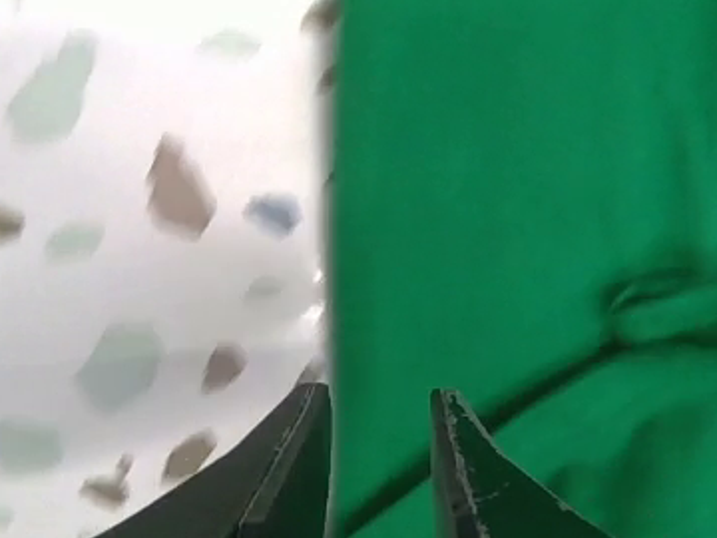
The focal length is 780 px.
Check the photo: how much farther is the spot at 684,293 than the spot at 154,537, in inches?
5.2 inches
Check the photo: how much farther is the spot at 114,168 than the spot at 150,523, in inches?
3.1 inches
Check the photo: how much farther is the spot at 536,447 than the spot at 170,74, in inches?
1.9 inches
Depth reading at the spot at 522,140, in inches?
7.5 inches
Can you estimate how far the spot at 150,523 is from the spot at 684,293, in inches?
6.8 inches
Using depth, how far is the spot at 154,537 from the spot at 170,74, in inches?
4.3 inches
